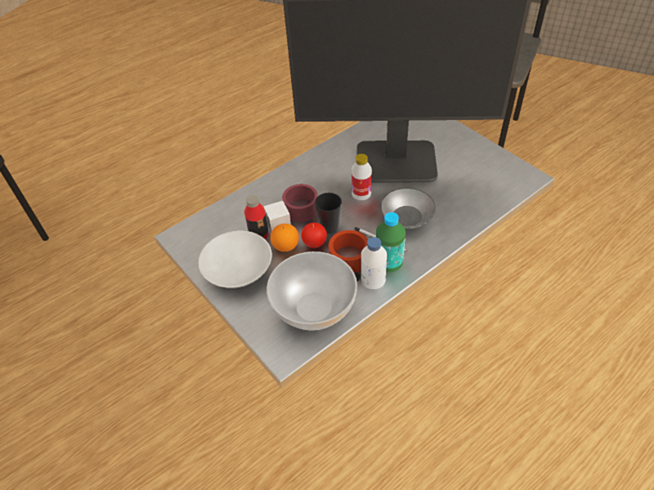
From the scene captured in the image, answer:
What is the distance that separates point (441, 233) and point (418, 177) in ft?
0.654

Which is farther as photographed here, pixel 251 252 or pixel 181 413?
pixel 181 413

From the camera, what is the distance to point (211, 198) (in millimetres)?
2700

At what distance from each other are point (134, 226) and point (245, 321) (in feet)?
4.895

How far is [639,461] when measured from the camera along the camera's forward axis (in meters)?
1.831

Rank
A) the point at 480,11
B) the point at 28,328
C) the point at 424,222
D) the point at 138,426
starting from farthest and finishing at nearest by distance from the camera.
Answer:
the point at 28,328
the point at 138,426
the point at 424,222
the point at 480,11

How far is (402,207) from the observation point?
4.946 feet

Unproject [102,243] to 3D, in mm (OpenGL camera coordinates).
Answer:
(-980, 5, -2543)

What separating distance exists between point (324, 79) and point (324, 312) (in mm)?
574

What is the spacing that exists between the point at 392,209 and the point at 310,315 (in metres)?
0.381

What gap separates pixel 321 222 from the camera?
4.715 feet

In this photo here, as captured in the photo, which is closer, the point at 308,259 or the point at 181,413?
the point at 308,259

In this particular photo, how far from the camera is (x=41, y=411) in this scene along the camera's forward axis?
203.3 centimetres

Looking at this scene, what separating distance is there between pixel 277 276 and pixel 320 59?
53.1 centimetres

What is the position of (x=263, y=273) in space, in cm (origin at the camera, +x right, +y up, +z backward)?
(-14.6, -6.5, -133.9)

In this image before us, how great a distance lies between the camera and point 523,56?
2541mm

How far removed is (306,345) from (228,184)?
1648mm

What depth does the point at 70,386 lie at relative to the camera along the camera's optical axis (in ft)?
6.859

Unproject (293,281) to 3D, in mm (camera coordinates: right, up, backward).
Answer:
(-78, -83, -1334)

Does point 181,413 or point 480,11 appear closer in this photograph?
point 480,11

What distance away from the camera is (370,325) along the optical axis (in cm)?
220.7

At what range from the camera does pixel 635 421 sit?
6.288 feet

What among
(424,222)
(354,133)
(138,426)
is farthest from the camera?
(138,426)
